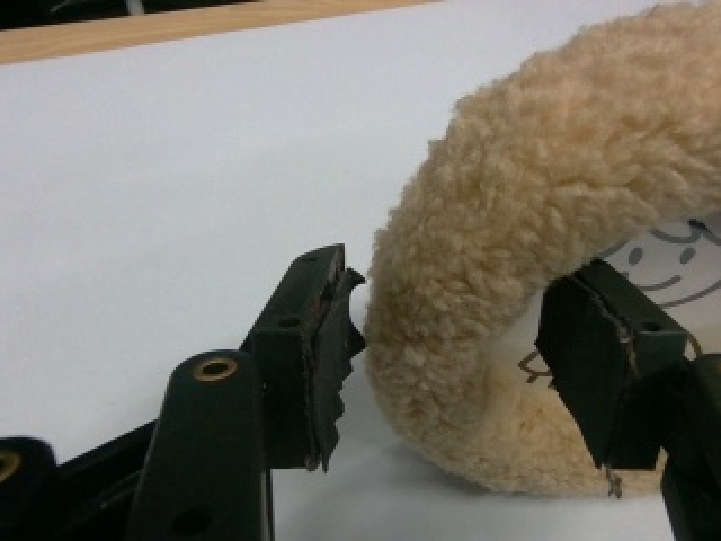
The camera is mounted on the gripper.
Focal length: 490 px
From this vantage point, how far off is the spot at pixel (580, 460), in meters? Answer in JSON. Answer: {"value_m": 0.117}
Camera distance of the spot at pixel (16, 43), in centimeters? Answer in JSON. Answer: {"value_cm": 30.9}
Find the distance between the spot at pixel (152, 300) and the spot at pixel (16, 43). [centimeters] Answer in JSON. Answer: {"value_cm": 23.3}
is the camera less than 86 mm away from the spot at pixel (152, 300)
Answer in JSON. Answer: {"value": false}
